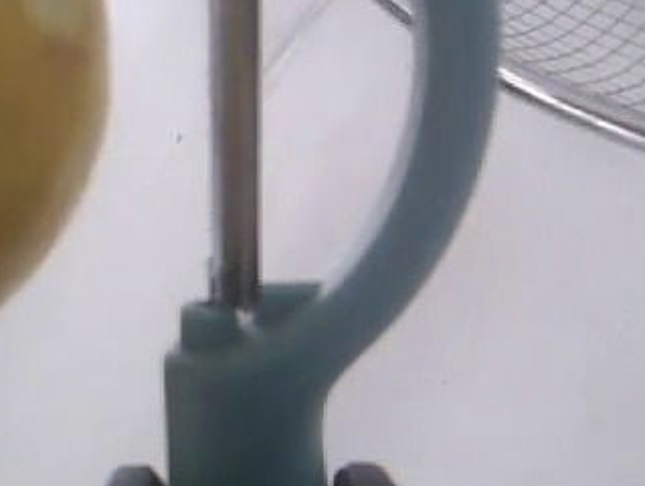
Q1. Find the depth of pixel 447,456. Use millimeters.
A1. 291 mm.

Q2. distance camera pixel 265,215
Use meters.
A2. 0.335 m.

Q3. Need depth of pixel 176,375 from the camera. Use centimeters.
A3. 10.4 cm.

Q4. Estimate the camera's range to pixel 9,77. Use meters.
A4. 0.077 m.

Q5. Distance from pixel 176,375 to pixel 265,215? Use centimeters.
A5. 23.2 cm.

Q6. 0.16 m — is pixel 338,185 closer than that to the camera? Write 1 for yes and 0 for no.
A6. 0

